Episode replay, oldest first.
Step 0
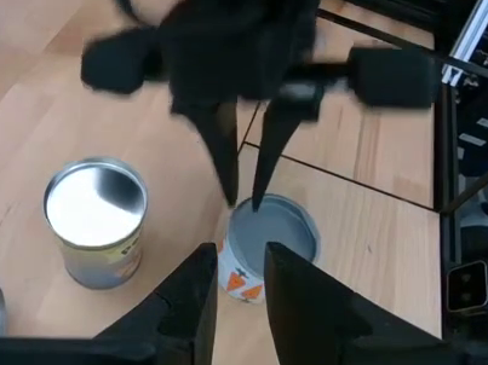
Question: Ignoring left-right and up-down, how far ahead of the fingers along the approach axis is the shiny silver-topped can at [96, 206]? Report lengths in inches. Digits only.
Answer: 5.6

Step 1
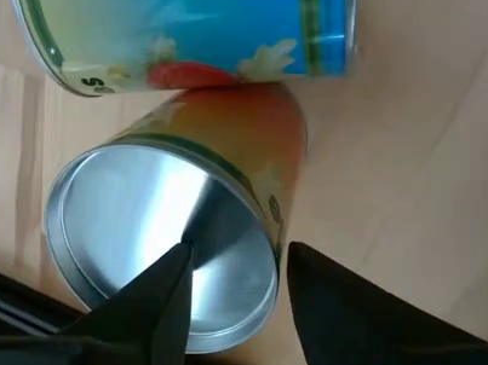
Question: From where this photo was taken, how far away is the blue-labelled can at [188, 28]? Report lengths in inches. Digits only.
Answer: 4.2

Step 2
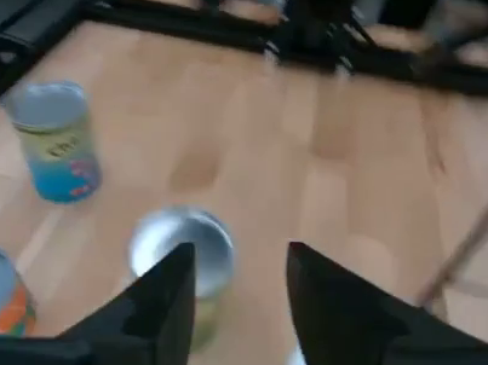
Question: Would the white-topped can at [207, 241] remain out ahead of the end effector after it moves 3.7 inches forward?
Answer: yes

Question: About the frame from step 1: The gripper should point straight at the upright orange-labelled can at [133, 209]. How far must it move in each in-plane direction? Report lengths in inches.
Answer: left by 1.1; up by 0.6

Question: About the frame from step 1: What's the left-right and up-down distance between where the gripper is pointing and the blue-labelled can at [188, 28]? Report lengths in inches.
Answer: left by 0.5; up by 2.4

